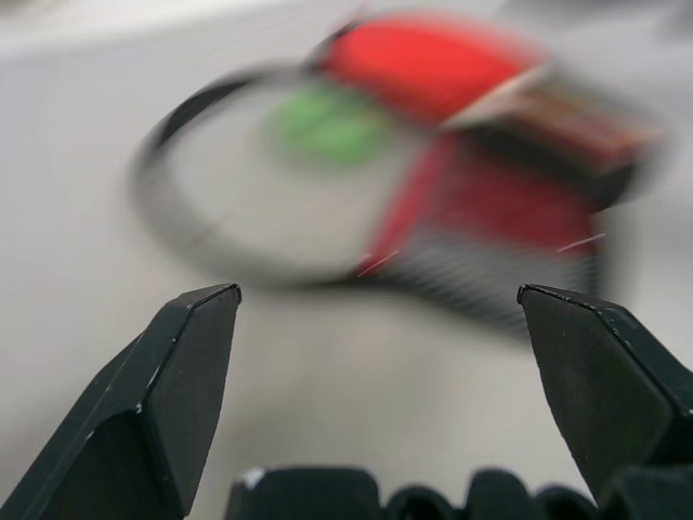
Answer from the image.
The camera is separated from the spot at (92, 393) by 6.1 cm.
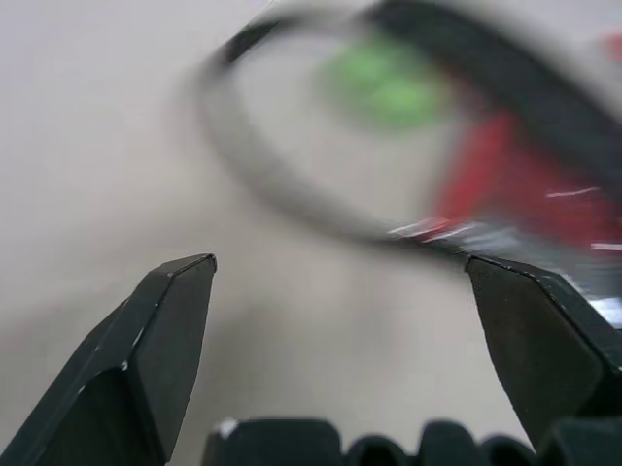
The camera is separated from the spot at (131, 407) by 6.1 cm.
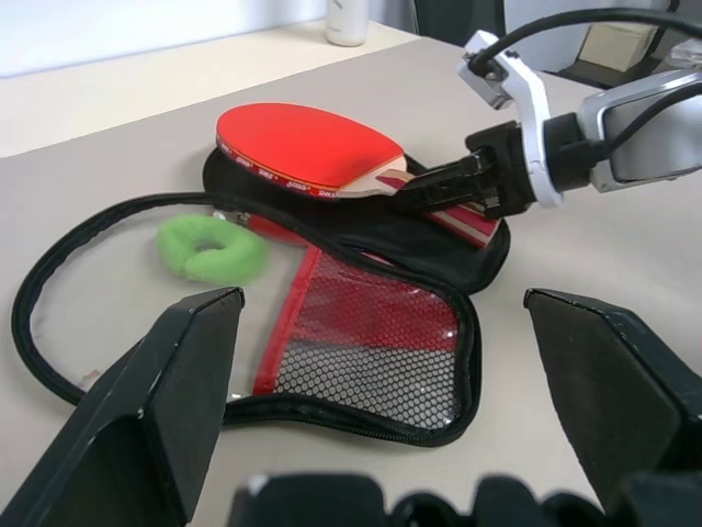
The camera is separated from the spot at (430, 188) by 32.0 cm.
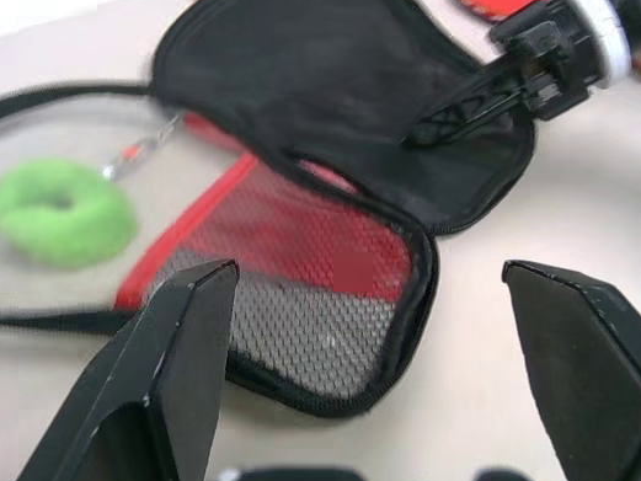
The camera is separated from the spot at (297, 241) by 25.0 cm.
